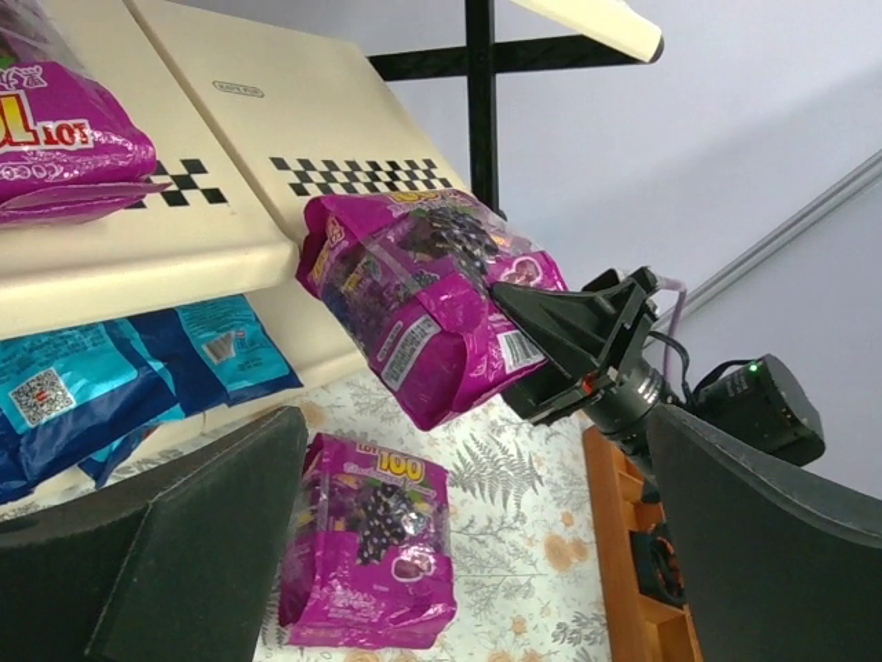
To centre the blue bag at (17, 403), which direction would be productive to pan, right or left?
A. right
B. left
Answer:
B
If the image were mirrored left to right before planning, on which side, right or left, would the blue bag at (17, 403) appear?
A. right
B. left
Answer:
A
